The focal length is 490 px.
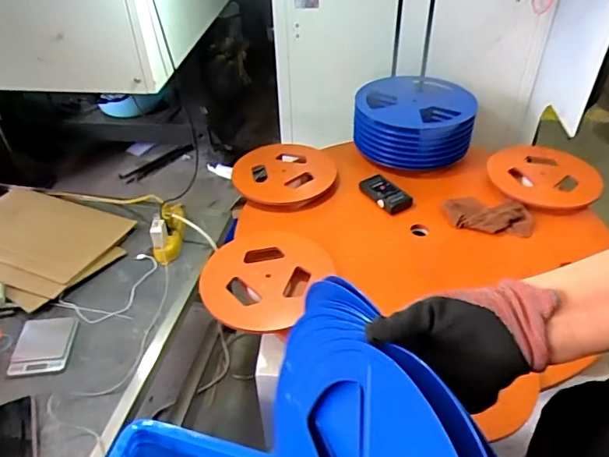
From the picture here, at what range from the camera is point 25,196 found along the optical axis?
1.31 metres

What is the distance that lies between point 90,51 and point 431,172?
0.87m

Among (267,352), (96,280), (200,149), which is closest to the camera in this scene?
(267,352)

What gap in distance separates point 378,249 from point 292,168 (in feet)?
1.14

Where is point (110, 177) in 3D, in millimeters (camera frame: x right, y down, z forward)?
(-901, -238, 2263)

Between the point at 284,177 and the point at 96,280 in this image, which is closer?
the point at 96,280

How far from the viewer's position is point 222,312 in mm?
916

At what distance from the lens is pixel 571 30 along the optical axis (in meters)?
1.30

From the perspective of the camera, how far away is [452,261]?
3.643ft

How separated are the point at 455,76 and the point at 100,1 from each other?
3.240 ft

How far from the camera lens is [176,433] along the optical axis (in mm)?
808

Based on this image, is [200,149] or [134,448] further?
[200,149]

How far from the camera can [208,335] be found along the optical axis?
60.60 inches

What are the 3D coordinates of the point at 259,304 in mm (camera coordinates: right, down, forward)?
(-87, 148, 946)

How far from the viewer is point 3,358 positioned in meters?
0.97

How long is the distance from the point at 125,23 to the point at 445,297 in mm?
867

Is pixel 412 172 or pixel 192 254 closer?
pixel 192 254

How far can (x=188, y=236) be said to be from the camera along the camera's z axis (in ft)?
4.01

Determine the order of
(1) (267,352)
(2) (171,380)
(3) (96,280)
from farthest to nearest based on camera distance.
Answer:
(2) (171,380) > (3) (96,280) > (1) (267,352)

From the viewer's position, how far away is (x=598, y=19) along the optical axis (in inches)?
50.88

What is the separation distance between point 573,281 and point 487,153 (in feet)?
3.40

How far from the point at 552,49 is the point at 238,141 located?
1.49 meters

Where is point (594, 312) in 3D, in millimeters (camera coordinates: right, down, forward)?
(201, 58, 338)
